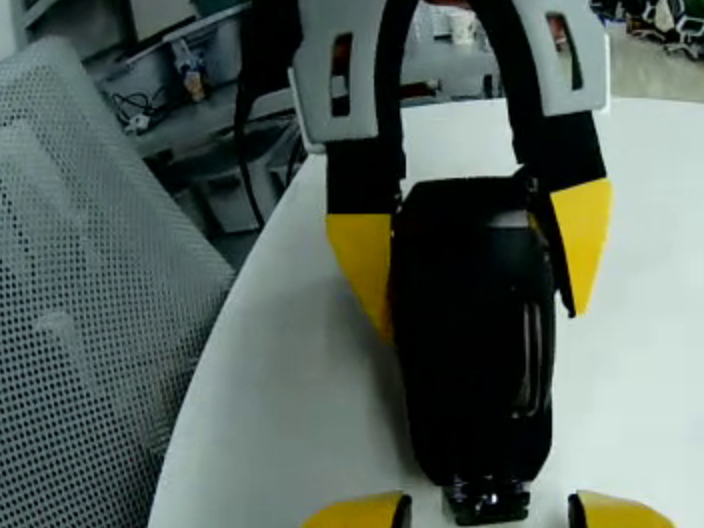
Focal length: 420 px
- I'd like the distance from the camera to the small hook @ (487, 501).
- Roughly 11.1 cm
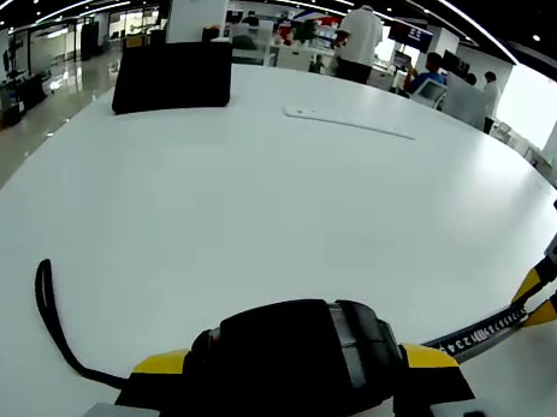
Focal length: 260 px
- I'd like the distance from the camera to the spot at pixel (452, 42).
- Roughly 433.3 cm
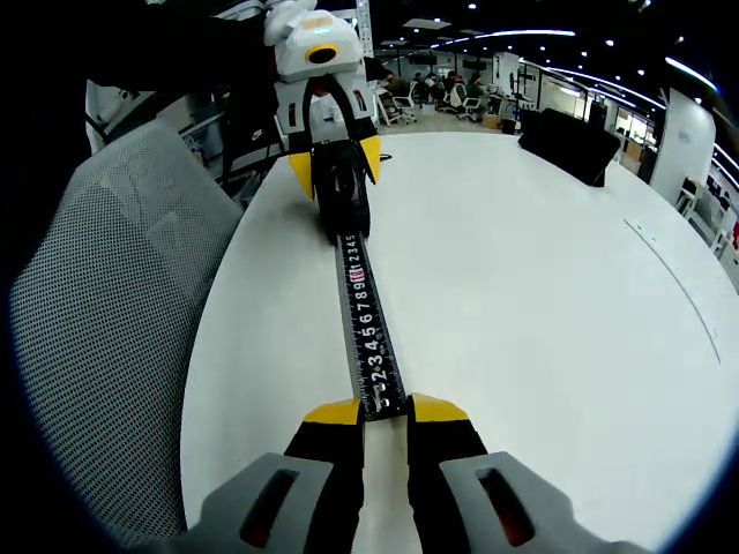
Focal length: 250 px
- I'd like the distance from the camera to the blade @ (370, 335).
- Roughly 14.5 cm
